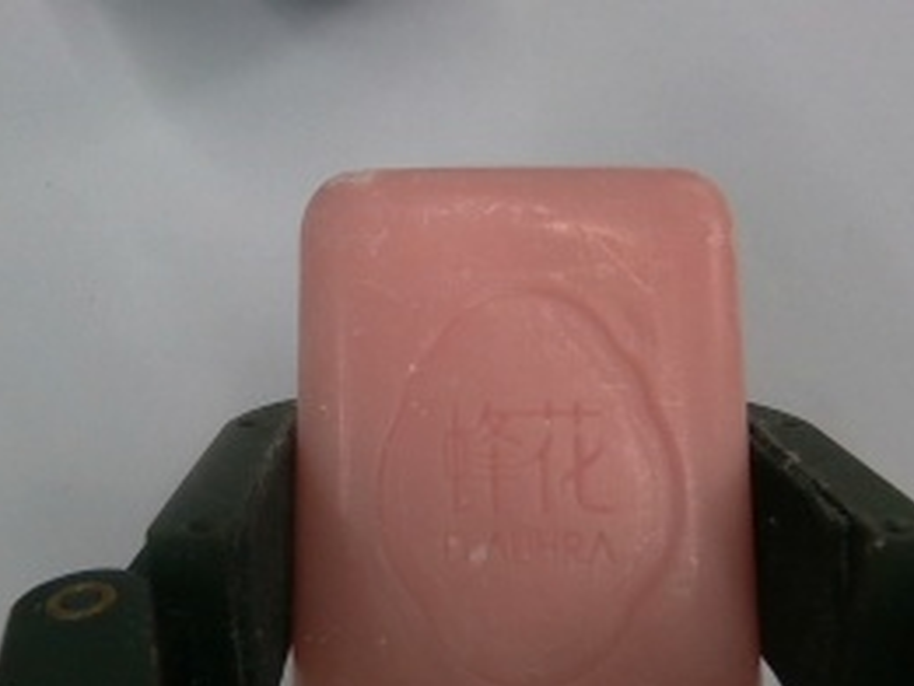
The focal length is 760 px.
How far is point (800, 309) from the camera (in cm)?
17.6
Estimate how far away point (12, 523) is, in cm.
15.3
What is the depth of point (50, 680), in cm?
5.7
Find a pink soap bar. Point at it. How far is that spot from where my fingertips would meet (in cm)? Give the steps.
Where the fingertips would meet: at (510, 463), depth ≈ 11.2 cm
Pink soap bar: at (527, 607), depth ≈ 8.0 cm
Ahead = object depth − fingertip depth = 8.0 − 11.2 = -3.2 cm
Right of the fingertips ≈ -0.1 cm
Down from the fingertips ≈ 1.3 cm
Total distance = √(ahead² + right² + down²) = √((-3.2)² + (-0.1)² + 1.3²) = 3.5 cm
